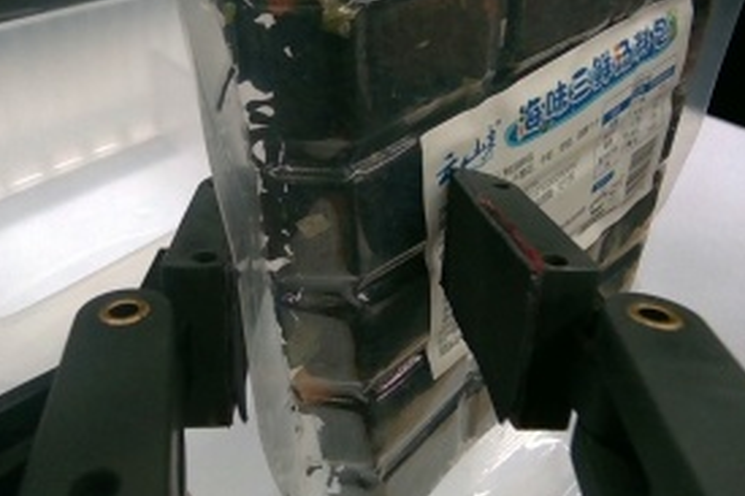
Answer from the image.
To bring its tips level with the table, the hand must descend 147 mm.
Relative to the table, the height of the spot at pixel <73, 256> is 0 mm.
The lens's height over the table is 222 mm.
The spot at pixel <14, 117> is 43 mm above the table.
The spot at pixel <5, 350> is 19 mm above the table.
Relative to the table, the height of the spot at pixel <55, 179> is 0 mm.
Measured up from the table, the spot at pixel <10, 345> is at 21 mm.
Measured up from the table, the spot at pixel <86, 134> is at 18 mm.
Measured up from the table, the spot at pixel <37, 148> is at 21 mm.
